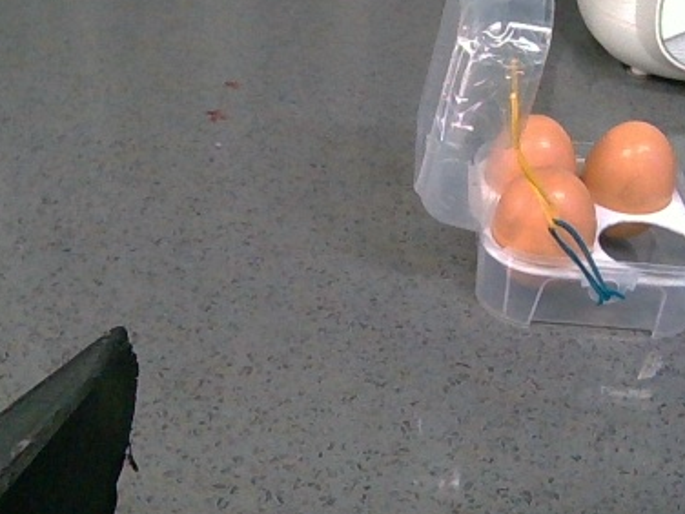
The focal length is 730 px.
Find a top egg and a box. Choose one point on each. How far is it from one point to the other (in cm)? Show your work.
Top egg: at (629, 172), depth: about 32.5 cm
Box: at (500, 4), depth: about 25.4 cm
Offset in the image plane: about 9.0 cm
Depth offset = 32.5 - 25.4 = 7.1 cm
Total distance = sqrt(offset in the image plane^2 + depth offset^2) = sqrt(9.0^2 + 7.1^2) = 11.5 cm
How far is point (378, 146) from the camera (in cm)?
43.7
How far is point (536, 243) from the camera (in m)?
0.290
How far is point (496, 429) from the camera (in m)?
0.262
